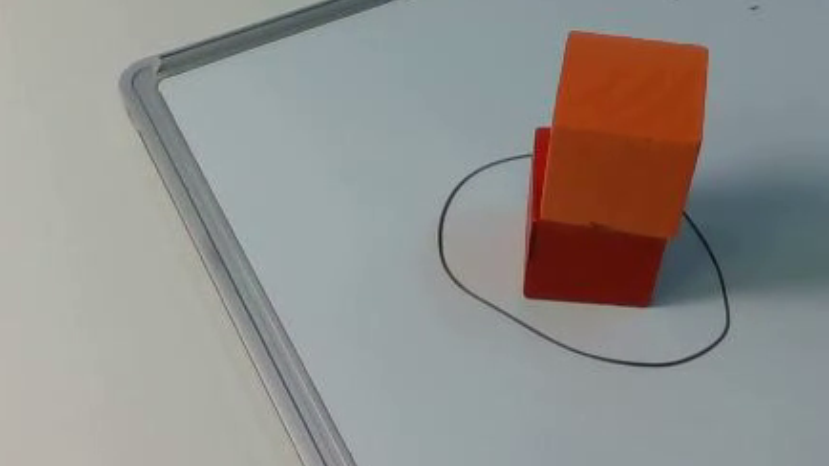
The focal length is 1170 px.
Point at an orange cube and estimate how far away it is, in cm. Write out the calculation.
Pixel: (629, 96)
Endpoints: (613, 230), (639, 41)
Size in the image = sqrt((639 - 613)^2 + (230 - 41)^2) = 191 px
Actual size: about 6.8 cm
Depth = focal length * actual size / size in the image = 1170 * 6.8 / 191 = 41.7 cm
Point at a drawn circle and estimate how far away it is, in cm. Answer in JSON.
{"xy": [472, 296], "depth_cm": 47.6}
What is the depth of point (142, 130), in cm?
55.8
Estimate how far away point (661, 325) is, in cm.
46.0
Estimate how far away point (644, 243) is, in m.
0.435
